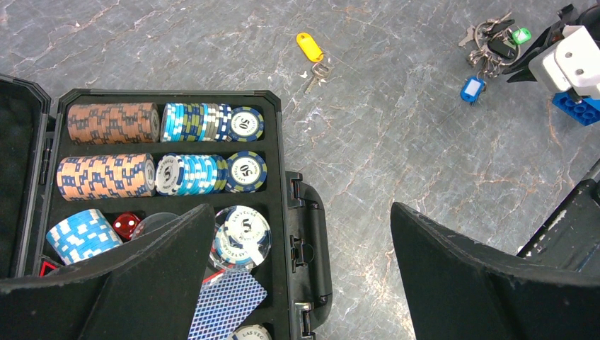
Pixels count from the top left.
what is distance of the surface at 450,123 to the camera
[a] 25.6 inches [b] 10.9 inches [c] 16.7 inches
[c]
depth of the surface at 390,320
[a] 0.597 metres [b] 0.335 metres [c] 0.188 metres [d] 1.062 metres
[b]
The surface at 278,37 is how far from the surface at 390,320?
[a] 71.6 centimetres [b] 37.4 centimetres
[b]
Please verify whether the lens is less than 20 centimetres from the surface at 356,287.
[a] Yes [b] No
[b]
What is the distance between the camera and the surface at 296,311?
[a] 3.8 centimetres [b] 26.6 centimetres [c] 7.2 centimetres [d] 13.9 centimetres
[b]
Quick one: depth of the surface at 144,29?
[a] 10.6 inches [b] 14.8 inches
[b]
